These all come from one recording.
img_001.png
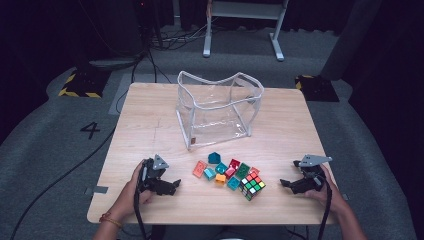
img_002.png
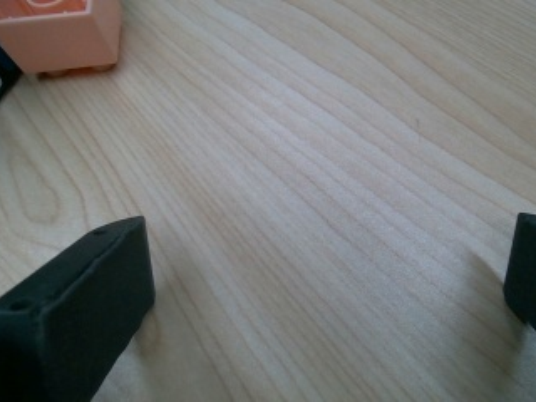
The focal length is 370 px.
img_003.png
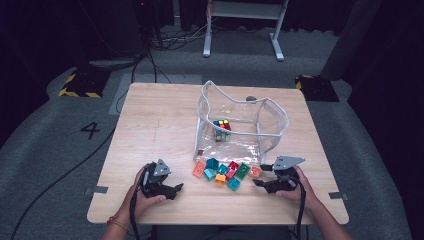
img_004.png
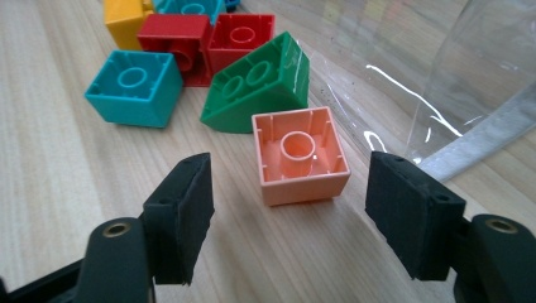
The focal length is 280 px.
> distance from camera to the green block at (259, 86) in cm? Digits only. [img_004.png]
11.8
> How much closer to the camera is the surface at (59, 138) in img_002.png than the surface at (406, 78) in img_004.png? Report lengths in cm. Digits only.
2.7
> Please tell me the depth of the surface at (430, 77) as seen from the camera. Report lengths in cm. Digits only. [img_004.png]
15.2
